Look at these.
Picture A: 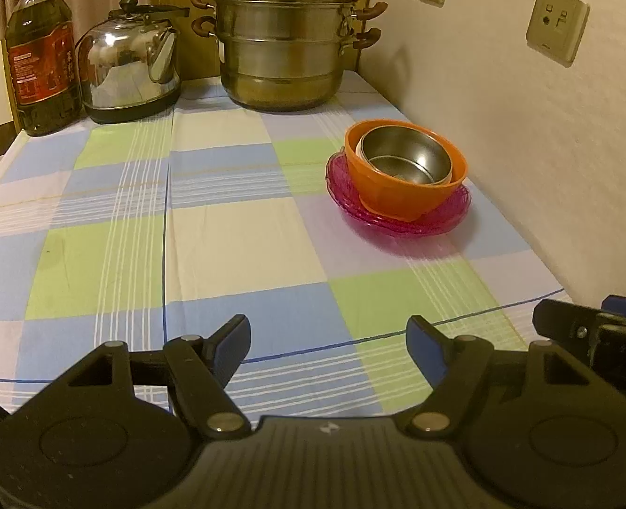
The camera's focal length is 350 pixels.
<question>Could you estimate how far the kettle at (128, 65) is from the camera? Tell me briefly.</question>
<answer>Approximately 52.2 centimeters.</answer>
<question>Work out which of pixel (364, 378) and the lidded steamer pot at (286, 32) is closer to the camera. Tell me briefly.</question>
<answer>Pixel (364, 378) is closest.</answer>
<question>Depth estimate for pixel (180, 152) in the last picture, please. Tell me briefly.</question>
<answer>It's about 52.5 centimeters away.</answer>
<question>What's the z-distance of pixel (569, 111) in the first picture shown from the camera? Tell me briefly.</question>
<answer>Its depth is about 32.1 centimeters.</answer>
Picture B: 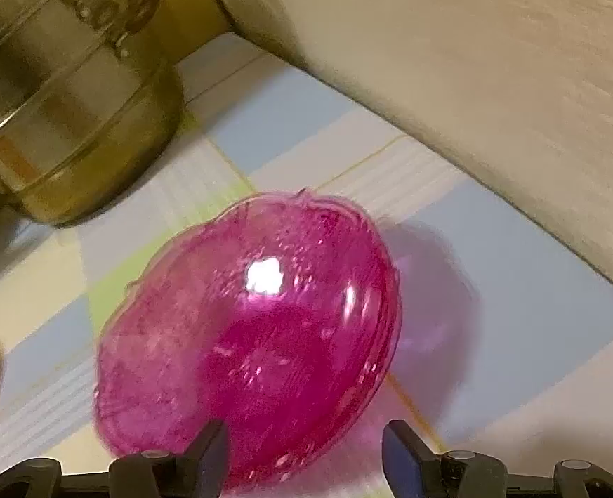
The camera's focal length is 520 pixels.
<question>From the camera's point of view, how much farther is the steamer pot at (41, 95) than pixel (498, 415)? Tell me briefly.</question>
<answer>20.7 centimeters, approximately.</answer>
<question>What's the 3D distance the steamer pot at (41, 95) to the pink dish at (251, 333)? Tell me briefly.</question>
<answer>That's roughly 31.6 centimeters.</answer>
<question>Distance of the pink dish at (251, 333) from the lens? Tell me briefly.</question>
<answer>31.4 centimeters from the camera.</answer>
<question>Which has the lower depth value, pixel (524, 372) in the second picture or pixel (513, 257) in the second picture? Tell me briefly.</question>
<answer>Closer: pixel (524, 372) in the second picture</answer>
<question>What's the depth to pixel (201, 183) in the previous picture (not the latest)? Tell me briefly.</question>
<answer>Maybe 47.2 centimeters.</answer>
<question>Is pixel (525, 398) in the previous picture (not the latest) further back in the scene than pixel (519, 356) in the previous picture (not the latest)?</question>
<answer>Nope</answer>
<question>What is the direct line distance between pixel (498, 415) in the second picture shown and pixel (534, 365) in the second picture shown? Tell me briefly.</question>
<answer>Around 3.1 centimeters, point to point.</answer>
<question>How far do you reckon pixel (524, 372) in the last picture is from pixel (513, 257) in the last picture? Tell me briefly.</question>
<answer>It comes to 7.2 centimeters.</answer>
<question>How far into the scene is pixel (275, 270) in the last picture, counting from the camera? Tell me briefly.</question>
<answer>Its depth is about 31.6 centimeters.</answer>
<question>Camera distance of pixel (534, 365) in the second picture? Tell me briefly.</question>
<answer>Close to 23.3 centimeters.</answer>
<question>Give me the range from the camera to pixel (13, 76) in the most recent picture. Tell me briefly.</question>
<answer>Approximately 41.5 centimeters.</answer>
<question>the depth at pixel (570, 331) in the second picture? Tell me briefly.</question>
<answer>Maybe 23.5 centimeters.</answer>
